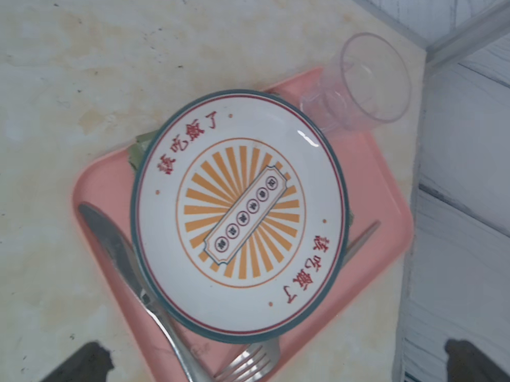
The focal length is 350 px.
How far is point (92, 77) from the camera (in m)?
0.299
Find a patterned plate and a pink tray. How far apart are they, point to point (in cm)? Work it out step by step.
Patterned plate: pixel (240, 195), depth ≈ 31.4 cm
Pink tray: pixel (102, 186), depth ≈ 27.9 cm
Offset in the image plane ≈ 10.7 cm
Depth offset = 31.4 − 27.9 = 3.5 cm
Straight-line distance = √(offset in the image plane² + depth offset²) = √(10.7² + 3.5²) = 11.3 cm
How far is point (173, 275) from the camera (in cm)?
26.8
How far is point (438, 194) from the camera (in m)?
0.468
